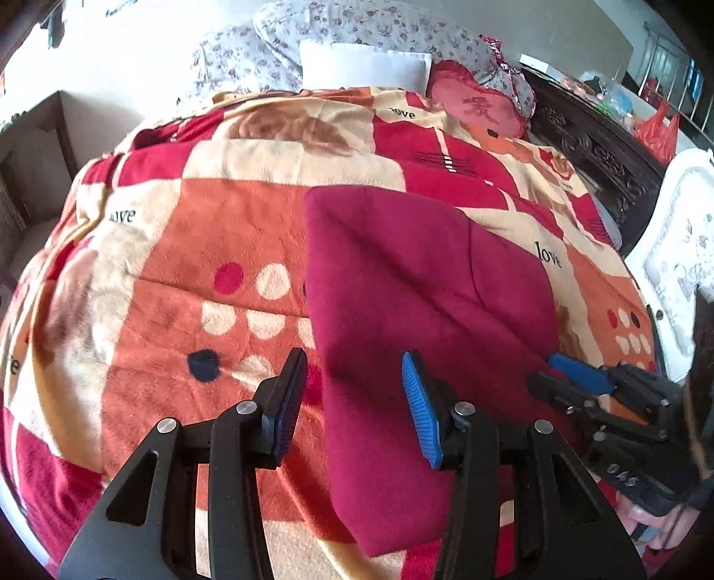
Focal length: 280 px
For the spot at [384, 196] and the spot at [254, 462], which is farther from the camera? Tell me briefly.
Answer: The spot at [384, 196] is the farther one.
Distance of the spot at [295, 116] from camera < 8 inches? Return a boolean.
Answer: false
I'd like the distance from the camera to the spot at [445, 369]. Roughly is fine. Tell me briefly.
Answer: The spot at [445, 369] sits about 6 inches away.
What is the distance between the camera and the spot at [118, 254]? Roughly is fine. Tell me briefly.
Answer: Looks like 8 inches.
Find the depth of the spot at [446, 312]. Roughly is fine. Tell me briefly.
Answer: It's 7 inches away.
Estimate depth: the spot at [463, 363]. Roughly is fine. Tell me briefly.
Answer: Somewhere near 6 inches.
